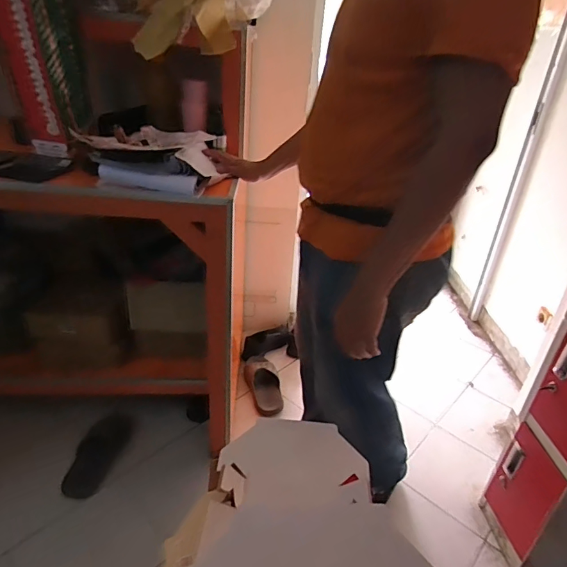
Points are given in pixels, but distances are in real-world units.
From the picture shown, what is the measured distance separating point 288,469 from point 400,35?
77.0 centimetres

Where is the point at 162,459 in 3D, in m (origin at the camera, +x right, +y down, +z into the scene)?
(-0.347, 0.507, 1.281)

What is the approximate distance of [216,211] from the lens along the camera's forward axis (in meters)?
0.960

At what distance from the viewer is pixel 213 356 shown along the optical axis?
3.817ft

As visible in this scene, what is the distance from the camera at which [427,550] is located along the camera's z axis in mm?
1095

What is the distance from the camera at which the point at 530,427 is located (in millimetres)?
1034

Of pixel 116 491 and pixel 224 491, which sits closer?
pixel 224 491

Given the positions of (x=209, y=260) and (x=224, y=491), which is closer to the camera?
(x=224, y=491)

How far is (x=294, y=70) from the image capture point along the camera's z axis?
56.16 inches

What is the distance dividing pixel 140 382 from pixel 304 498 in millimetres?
772

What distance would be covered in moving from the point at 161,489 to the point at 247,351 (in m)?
0.590

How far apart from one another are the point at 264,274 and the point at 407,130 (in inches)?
45.85

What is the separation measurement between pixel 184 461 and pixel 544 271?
4.853ft

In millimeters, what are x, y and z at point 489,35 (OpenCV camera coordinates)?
(287, -345, 590)

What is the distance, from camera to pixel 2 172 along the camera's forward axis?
0.917 meters

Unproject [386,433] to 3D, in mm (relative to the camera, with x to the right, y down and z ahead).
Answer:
(255, 369, 1064)

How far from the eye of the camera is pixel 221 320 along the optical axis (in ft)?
3.592

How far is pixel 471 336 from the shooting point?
1.966m

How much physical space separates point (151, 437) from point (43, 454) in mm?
295

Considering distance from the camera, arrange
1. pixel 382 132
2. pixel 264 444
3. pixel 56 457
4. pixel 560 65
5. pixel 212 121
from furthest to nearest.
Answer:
pixel 560 65
pixel 56 457
pixel 212 121
pixel 264 444
pixel 382 132

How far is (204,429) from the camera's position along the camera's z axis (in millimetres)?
1350

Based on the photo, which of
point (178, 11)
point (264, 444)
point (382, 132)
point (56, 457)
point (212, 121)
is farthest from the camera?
point (56, 457)
